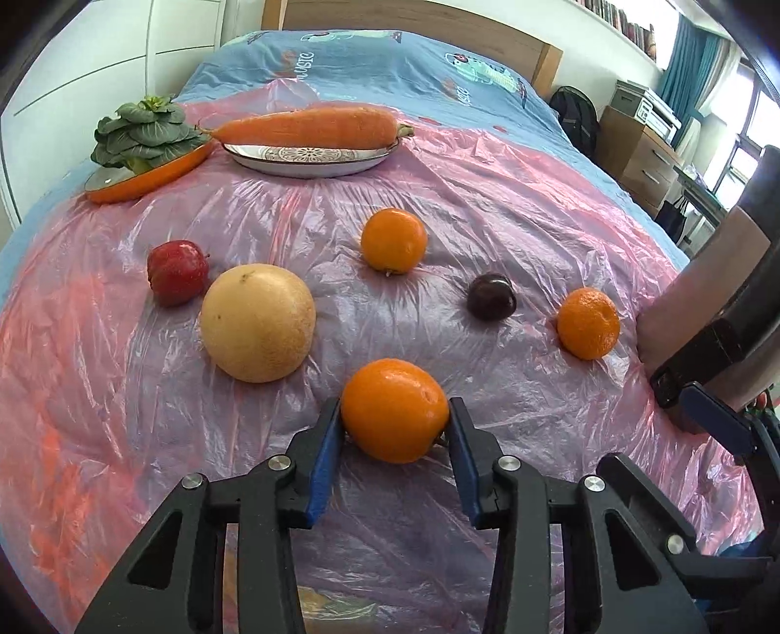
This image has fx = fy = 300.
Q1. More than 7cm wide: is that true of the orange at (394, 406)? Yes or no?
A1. no

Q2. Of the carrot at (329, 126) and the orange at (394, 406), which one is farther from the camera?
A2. the carrot

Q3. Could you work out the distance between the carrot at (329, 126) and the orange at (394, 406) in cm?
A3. 26.7cm

